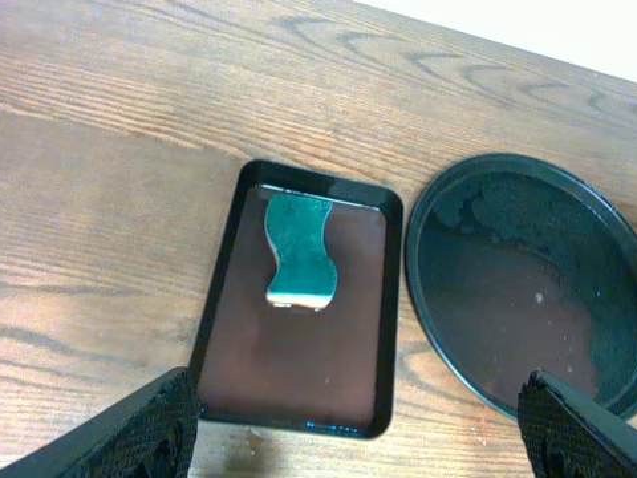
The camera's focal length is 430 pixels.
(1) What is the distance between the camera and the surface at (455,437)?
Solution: 0.430 meters
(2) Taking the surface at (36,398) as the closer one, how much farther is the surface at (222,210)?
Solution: 0.106 meters
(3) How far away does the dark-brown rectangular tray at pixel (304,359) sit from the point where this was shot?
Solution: 0.436 meters
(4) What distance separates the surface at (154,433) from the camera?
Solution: 0.082 meters
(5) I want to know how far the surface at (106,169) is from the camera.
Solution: 0.492 meters
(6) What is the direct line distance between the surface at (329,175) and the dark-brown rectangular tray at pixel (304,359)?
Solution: 0.202 meters
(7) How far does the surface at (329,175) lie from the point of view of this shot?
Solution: 0.491 meters
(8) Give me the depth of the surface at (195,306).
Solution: 0.445 meters
